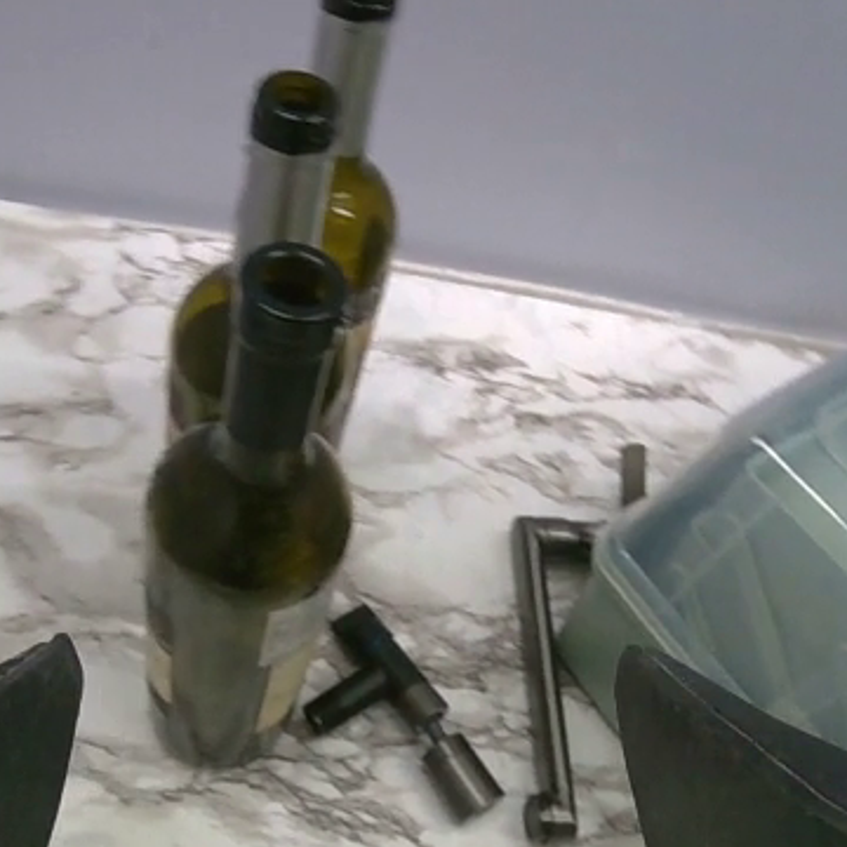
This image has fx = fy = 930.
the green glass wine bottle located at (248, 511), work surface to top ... 291 mm
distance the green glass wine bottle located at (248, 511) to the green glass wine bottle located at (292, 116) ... 121 mm
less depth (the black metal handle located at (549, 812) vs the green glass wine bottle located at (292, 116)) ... the green glass wine bottle
